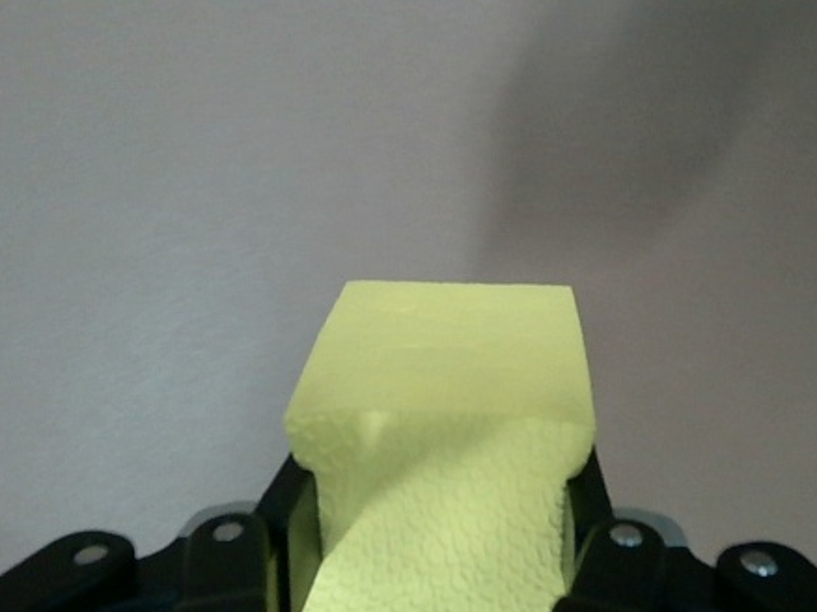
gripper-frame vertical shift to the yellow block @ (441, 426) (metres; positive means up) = +0.026
